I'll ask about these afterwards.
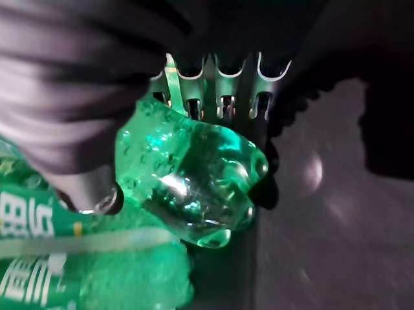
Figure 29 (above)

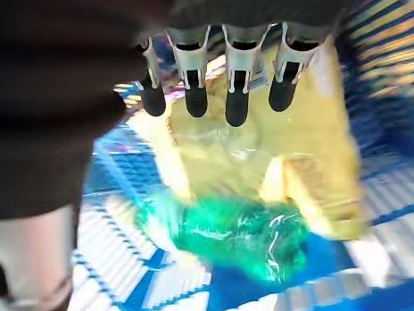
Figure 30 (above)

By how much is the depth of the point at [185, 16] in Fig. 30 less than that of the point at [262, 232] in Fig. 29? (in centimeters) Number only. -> 8.5
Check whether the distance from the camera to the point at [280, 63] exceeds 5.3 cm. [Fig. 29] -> Yep
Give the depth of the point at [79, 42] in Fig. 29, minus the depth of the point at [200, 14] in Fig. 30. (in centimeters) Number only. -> -3.3
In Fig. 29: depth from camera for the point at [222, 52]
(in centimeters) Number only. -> 8.0
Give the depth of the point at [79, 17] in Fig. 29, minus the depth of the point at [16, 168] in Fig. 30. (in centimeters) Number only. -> -2.1
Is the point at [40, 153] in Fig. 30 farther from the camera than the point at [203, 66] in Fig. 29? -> Nope
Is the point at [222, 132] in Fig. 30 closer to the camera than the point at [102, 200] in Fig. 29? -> Nope
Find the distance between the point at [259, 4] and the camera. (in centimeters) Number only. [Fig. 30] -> 7.3
